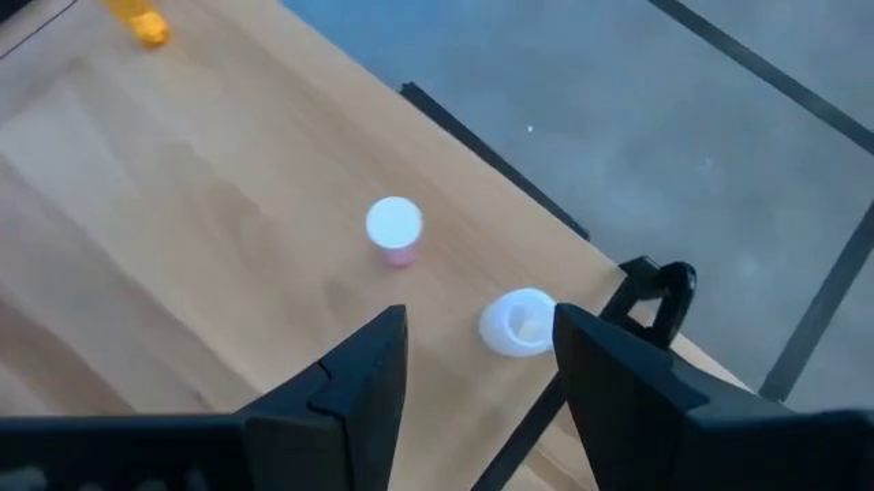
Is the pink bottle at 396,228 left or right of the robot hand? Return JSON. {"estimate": "left"}
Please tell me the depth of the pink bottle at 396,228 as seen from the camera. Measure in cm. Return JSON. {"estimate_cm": 21.2}
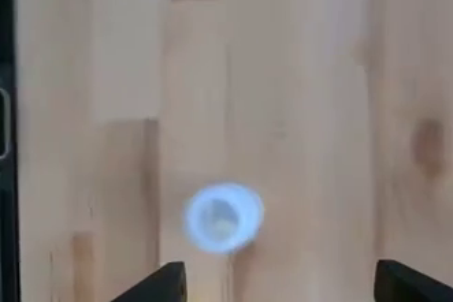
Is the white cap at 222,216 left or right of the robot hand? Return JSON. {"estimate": "left"}
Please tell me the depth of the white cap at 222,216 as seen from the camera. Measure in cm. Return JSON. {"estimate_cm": 26.3}
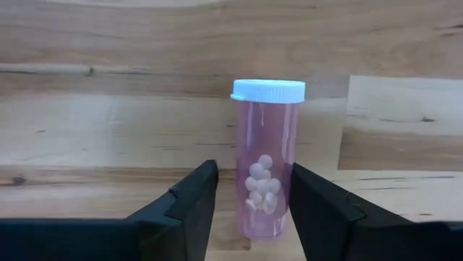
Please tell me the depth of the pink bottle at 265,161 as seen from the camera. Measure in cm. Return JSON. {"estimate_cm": 8.9}
